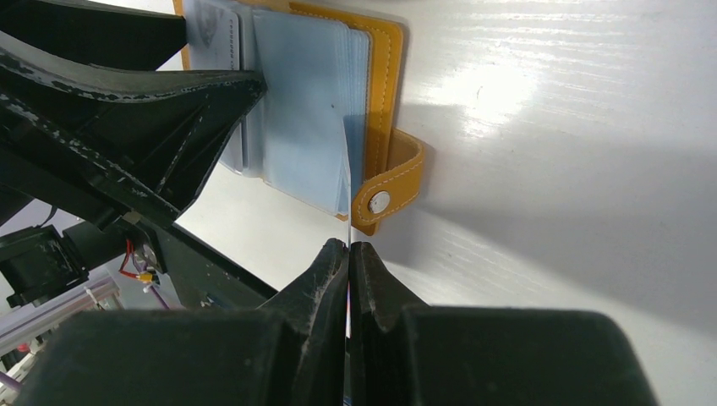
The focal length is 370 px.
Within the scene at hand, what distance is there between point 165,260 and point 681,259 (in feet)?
1.63

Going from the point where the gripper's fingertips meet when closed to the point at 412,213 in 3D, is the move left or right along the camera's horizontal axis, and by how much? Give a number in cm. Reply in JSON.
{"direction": "right", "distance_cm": 2.9}

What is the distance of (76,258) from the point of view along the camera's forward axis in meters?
0.45

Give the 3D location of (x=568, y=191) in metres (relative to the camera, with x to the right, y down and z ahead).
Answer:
(0.073, -0.003, 0.124)

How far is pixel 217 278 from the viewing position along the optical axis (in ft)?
1.23

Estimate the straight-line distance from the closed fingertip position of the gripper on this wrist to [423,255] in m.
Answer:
0.05

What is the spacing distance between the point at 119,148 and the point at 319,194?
0.302ft

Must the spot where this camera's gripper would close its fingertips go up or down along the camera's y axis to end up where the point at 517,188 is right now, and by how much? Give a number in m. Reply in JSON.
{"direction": "up", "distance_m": 0.023}

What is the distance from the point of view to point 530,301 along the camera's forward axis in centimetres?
15.2

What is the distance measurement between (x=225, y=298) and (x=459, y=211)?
1.009ft

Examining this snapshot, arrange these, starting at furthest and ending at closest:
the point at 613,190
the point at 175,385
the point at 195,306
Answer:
the point at 195,306
the point at 613,190
the point at 175,385

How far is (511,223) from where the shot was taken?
14.3 centimetres

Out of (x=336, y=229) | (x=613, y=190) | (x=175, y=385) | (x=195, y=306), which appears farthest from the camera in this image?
(x=195, y=306)

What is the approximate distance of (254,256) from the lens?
0.977 ft

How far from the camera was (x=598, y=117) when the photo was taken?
0.358 feet

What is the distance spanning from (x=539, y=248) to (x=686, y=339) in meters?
0.05

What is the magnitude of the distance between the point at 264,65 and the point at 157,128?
0.06m

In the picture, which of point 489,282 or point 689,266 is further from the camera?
point 489,282

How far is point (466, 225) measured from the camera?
15.6 cm

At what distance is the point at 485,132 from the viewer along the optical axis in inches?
5.23

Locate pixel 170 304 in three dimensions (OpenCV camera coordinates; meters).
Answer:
(-0.282, 0.156, 0.550)

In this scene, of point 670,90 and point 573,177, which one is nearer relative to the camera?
point 670,90

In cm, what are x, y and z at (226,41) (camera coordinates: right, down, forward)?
(-6.5, -8.0, 18.1)

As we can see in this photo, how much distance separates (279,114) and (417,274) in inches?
4.28

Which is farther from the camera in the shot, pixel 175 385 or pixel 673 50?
pixel 673 50

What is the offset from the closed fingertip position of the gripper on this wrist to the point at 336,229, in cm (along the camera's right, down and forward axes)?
(-0.9, -0.2, 6.6)

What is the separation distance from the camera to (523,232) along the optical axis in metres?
0.14
